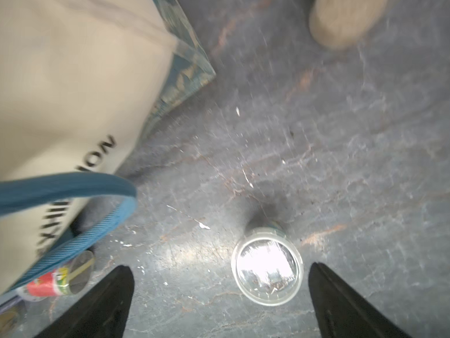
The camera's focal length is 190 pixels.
If only the left half of the picture were kept, would the part of the cream canvas bag at pixel (38, 80) be cropped out?
No

Of the right or left border of the picture, which does the cream canvas bag at pixel (38, 80) sit away from?
Right

